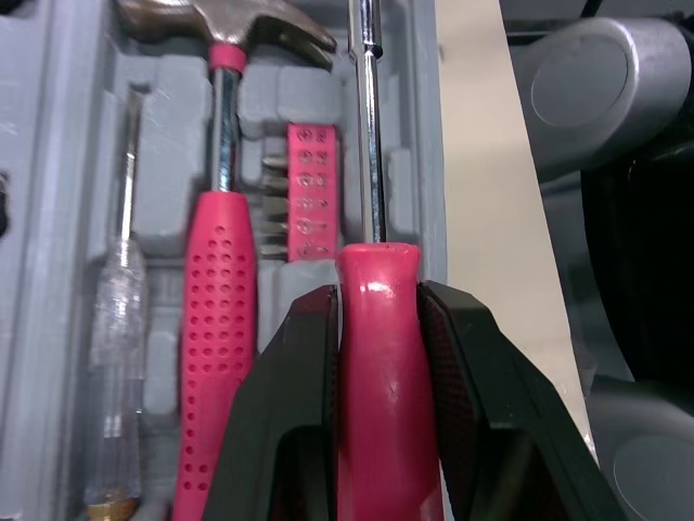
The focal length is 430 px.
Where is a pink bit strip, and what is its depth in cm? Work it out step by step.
Pixel: (309, 190)
Endpoints: (313, 124), (313, 259)
Apparent size = 259 − 124 = 135 px
Actual size ≈ 4.6 cm
Distance from the camera = focal length × actual size / apparent size = 430 × 4.6 / 135 = 14.7 cm
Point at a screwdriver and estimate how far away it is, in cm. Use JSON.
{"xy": [374, 359], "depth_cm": 8.3}
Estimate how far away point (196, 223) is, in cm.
13.2
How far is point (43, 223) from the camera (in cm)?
12.7
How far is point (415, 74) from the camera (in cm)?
14.5
